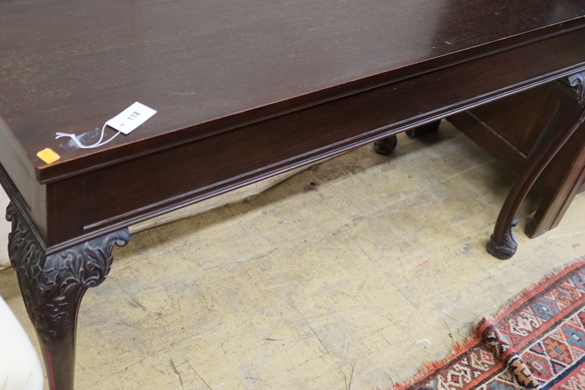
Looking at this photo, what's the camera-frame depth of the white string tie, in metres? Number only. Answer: 1.52
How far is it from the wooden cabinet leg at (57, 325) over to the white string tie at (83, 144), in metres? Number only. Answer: 0.30
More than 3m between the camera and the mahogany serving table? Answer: no
